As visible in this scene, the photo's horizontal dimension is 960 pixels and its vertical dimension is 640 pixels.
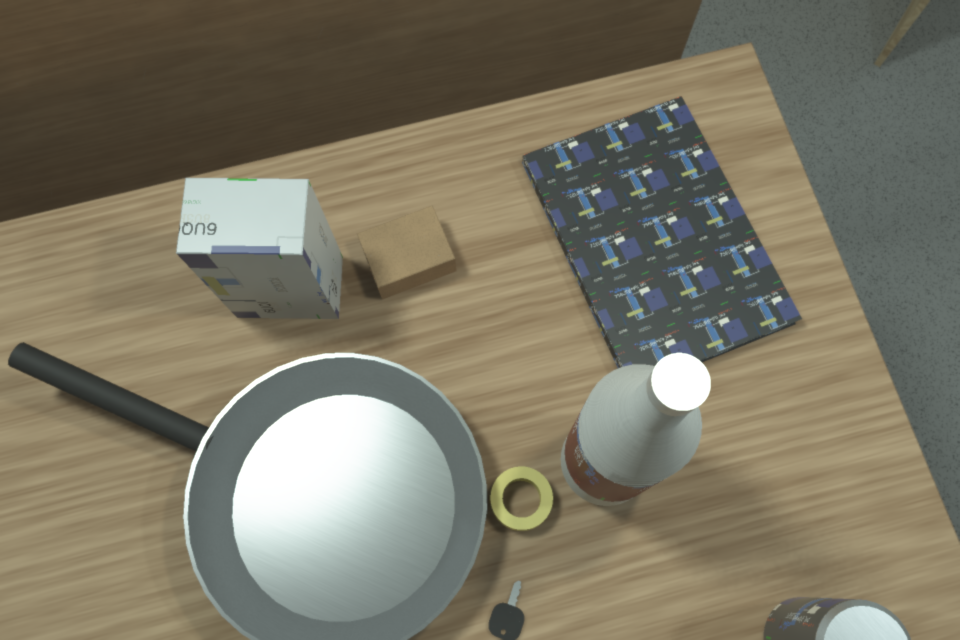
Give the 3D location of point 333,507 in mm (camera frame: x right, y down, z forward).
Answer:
(-122, 157, 721)

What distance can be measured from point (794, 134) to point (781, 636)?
145.9 cm

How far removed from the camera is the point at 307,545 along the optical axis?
0.712 metres

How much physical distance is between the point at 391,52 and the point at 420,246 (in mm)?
270

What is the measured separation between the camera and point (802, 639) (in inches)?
23.76

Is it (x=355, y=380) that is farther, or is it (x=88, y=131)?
(x=88, y=131)

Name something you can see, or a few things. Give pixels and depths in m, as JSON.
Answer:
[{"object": "bottle", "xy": [635, 429], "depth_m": 0.509}]

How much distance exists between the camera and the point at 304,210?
2.068 ft

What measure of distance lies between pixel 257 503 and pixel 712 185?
491mm

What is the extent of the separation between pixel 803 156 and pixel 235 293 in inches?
58.96

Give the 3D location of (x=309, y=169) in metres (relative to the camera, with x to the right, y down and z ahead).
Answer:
(-0.162, -0.143, 0.817)

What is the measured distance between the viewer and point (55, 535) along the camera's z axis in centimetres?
72.0

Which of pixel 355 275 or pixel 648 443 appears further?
pixel 355 275

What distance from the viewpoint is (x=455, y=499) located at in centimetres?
72.0

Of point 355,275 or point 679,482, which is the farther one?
point 355,275

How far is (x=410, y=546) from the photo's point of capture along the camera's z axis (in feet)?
2.333

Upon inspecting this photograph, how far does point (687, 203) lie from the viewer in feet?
2.574

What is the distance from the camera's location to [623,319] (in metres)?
0.753
